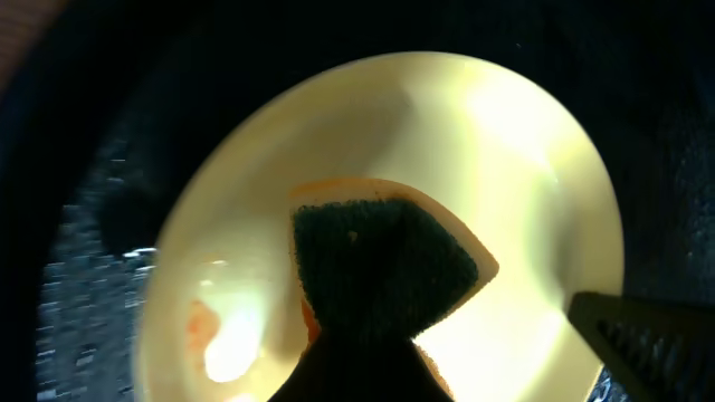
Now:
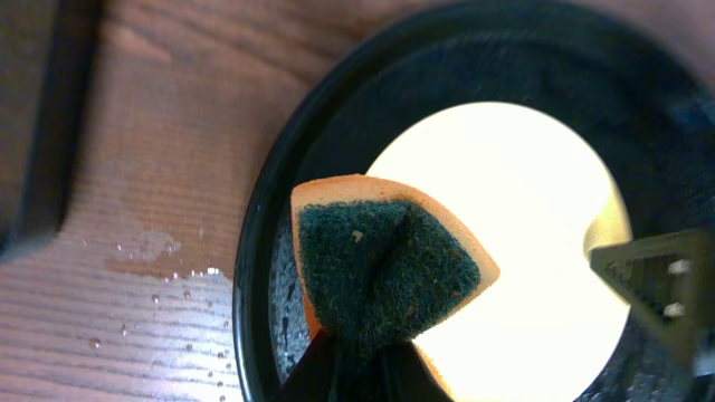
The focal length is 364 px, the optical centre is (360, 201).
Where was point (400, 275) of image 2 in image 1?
moved
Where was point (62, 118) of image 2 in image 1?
out of view
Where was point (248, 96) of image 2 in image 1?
out of view
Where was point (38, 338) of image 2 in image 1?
out of view
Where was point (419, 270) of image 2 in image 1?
moved
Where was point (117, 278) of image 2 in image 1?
out of view
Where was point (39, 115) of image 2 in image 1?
out of view
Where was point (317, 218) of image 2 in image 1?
moved
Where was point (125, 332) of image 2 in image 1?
out of view
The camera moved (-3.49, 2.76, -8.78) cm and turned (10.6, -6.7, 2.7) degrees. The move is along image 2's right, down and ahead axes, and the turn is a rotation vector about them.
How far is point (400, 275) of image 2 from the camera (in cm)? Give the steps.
In image 1: it moved, so can't triangulate
Depth by eye: about 8.5 cm
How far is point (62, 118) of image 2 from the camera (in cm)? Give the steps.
In image 1: out of view, so can't triangulate
Depth by eye: about 17.5 cm
